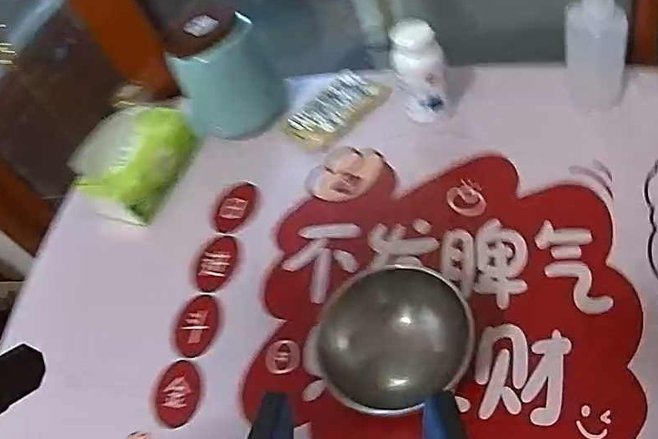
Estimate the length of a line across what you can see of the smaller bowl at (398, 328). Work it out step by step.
Actual span ≈ 11.0 cm
Opposite edges: (326, 380), (460, 295)
Apparent span = √((460 − 326)² + (380 − 295)²) = 159 px
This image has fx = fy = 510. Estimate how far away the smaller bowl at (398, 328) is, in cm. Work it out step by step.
Depth = focal length × actual span ÷ apparent span = 510 × 11.0 ÷ 159 = 35.3 cm
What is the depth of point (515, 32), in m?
0.533
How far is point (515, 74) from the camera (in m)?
0.520
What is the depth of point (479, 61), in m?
0.578
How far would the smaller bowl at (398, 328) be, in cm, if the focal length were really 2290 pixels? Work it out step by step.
Depth = focal length × actual span ÷ apparent span = 2290 × 11.0 ÷ 159 = 158.4 cm
